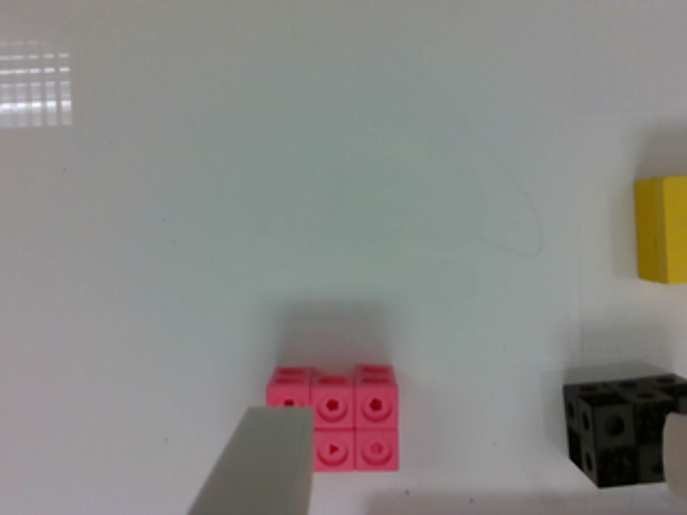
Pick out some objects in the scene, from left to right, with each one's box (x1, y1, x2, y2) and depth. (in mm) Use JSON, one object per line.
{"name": "pink cube block", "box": [266, 367, 313, 408], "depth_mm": 292}
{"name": "pink cube block", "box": [311, 373, 354, 429], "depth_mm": 293}
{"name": "pink cube block", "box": [313, 429, 356, 472], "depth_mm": 295}
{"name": "pink cube block", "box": [354, 429, 399, 472], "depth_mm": 295}
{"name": "pink cube block", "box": [354, 365, 399, 429], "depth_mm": 293}
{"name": "black cube block", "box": [562, 384, 610, 431], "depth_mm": 318}
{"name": "black cube block", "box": [567, 427, 582, 470], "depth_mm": 321}
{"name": "black cube block", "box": [578, 393, 635, 451], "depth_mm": 294}
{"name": "black cube block", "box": [582, 442, 638, 487], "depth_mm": 296}
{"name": "black cube block", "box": [605, 378, 651, 395], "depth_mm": 318}
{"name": "black cube block", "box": [623, 388, 674, 444], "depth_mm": 293}
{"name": "yellow block", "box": [635, 176, 687, 283], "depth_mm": 303}
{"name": "black cube block", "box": [638, 444, 666, 483], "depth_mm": 295}
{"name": "black cube block", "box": [642, 373, 687, 391], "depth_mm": 317}

